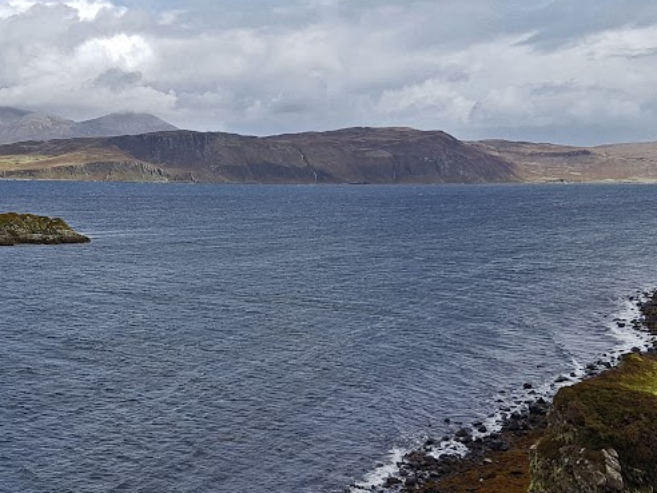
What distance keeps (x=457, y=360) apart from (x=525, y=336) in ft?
41.9

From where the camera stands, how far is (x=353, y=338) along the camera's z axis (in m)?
69.8

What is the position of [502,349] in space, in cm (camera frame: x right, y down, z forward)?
(1534, 927, 6950)

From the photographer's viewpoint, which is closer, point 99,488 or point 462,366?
point 99,488

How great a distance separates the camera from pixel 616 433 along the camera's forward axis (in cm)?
1969

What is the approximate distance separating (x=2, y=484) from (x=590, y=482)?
29.2 m

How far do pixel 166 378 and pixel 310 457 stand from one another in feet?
54.0

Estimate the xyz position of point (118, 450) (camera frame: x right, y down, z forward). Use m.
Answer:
(-11.62, 11.29, 41.41)

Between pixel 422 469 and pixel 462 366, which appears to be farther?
pixel 462 366

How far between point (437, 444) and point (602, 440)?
90.2ft

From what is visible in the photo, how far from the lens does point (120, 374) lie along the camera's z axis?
55.8 metres

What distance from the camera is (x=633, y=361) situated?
25.3m

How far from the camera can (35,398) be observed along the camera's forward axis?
49.7m

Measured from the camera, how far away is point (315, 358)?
62.4m

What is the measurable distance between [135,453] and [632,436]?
2900 cm

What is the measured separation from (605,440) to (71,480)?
90.9ft

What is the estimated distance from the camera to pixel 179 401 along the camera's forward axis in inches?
1974

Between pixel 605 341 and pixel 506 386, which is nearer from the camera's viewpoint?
pixel 506 386

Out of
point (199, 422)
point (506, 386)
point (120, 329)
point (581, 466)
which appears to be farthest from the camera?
point (120, 329)

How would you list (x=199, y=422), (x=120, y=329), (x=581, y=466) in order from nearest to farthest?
1. (x=581, y=466)
2. (x=199, y=422)
3. (x=120, y=329)

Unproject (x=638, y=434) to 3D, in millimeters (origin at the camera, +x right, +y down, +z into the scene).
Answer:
(7686, 4722, 19502)

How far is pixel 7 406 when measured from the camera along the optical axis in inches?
1885

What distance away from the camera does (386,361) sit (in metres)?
62.8
